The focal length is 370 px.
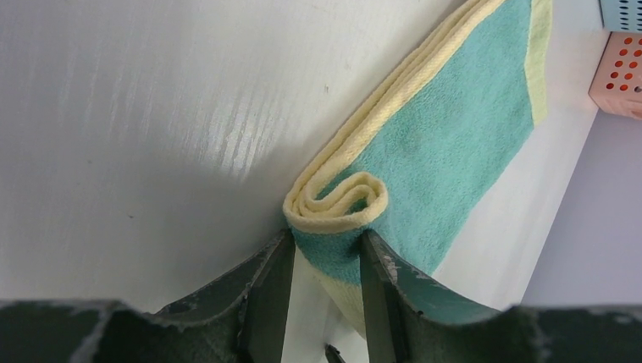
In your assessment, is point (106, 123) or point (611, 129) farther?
point (611, 129)

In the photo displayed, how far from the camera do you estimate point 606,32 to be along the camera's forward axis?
0.468 meters

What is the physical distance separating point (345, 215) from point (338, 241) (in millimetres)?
11

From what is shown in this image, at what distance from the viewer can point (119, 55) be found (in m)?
0.089

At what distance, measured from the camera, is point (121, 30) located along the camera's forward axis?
0.088 m

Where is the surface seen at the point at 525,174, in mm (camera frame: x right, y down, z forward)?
(225, -7, 397)

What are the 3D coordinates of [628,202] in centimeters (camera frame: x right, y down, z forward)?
(54.8, 3.8, 63.4)

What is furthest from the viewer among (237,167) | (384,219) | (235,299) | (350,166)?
(384,219)

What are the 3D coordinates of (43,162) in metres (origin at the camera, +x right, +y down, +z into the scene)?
(-0.064, -0.004, 0.085)

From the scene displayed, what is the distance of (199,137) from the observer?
0.111 metres

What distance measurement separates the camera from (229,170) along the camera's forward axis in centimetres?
12.2

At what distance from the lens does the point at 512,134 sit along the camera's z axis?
0.846ft

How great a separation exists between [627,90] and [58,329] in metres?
0.627

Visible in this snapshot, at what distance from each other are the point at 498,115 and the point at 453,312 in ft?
0.662

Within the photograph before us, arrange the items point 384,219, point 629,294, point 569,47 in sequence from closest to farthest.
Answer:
point 384,219 → point 569,47 → point 629,294

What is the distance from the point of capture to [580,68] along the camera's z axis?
0.426 metres

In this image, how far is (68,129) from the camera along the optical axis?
0.086 m

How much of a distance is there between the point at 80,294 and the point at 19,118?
0.048 meters

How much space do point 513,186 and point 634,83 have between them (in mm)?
259

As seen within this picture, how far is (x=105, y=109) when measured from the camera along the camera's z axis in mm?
91

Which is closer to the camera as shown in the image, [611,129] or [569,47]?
[569,47]

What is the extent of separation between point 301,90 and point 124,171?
2.58 inches

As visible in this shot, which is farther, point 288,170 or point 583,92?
point 583,92
